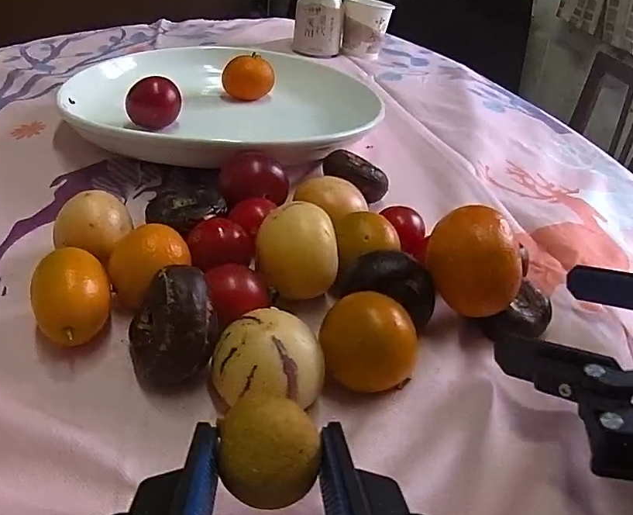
Looking through the camera, pixel [200, 350] is about 6.2 inches away.
In camera coordinates, pixel [509, 416] has a depth of 6.8 inches.
Measured from the camera, pixel [291, 11] is 48.4 inches away.
The distance from the camera to pixel [397, 191] is 12.9 inches.
Of the two, pixel [534, 482] and pixel [104, 364], the farther is pixel [104, 364].
As far as I can tell, pixel [378, 492] is 3.3 inches from the camera.
